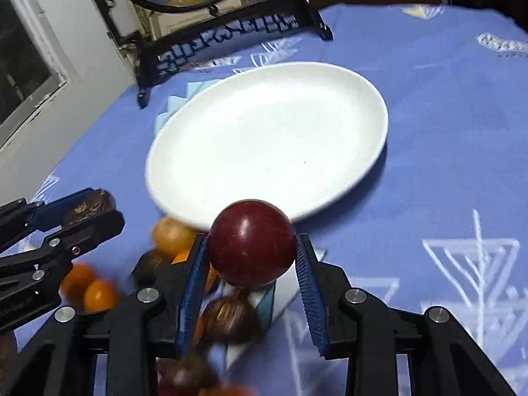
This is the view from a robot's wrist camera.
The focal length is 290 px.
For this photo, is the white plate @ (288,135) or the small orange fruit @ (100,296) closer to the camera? The small orange fruit sits closer.
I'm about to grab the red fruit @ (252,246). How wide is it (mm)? My estimate is 36 millimeters.
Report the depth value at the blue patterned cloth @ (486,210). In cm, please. Roughly 17.4 centimeters.
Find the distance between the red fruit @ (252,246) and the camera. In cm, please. The camera is 10.6 centimeters from the red fruit @ (252,246).
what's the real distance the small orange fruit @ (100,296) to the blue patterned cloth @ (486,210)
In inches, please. About 13.0 inches.
